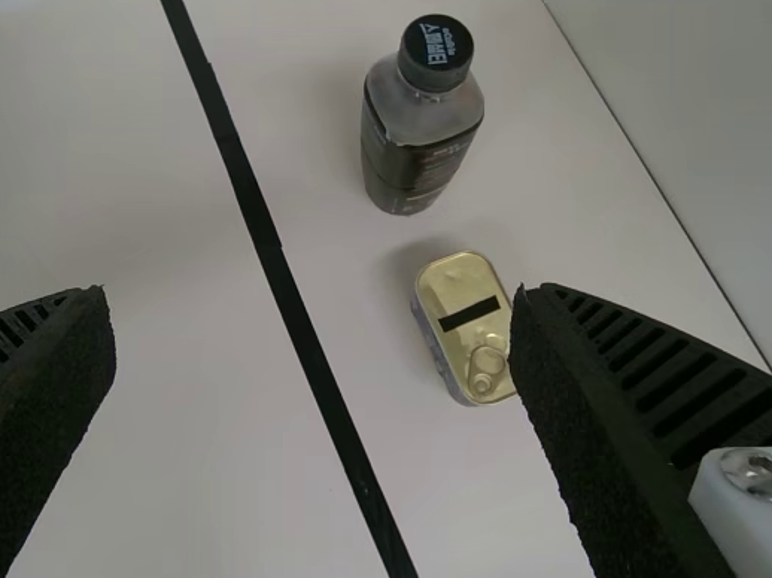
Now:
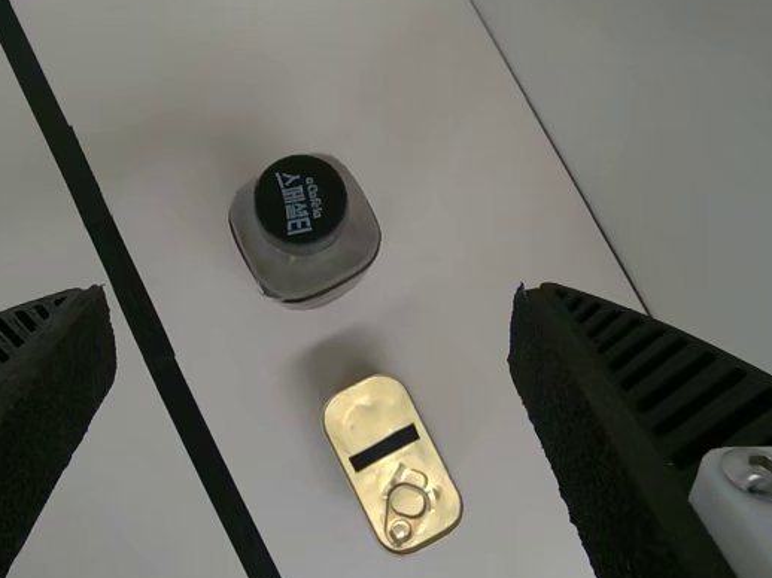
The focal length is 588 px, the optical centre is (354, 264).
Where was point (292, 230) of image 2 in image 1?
[432, 61]
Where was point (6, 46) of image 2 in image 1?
[165, 3]
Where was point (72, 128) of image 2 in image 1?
[210, 65]
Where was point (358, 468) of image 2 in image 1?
[445, 329]
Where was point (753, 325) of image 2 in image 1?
out of view
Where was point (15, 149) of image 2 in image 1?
[163, 77]
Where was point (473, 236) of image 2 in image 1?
[541, 172]
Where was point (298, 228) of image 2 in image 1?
[436, 60]
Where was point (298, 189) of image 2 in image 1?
[437, 35]
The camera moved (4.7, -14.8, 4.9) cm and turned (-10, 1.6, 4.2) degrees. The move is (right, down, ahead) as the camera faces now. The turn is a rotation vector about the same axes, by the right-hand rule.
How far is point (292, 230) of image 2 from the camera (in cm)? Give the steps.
Same point in image 1: (432, 61)
Lens distortion: small
Corrected for the turn = (432, 61) rotated by (10, -1.6, -4.2) degrees = (401, -67)
Shift in y = -67 - 230 = -297 px
Pixels from centre = -67 - 264 = -331 px
Depth = (focal length × move down - pixels from centre × move ahead) / shift = (588 × (-14.8) - (-331) × 4.9) / (-297) = (-8702.4 - (-1621.9)) / (-297) = -7080.5 / (-297) = 23.8 cm
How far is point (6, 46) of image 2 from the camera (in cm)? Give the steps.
Same point in image 1: (165, 3)
Lens distortion: small
Corrected for the turn = (165, 3) rotated by (10, -1.6, -4.2) degrees = (102, -118)
Shift in y = -118 - 46 = -164 px
Pixels from centre = -118 - 264 = -382 px
Depth = (focal length × move down - pixels from centre × move ahead) / shift = (588 × (-14.8) - (-382) × 4.9) / (-164) = (-8702.4 - (-1871.8)) / (-164) = -6830.6 / (-164) = 41.7 cm
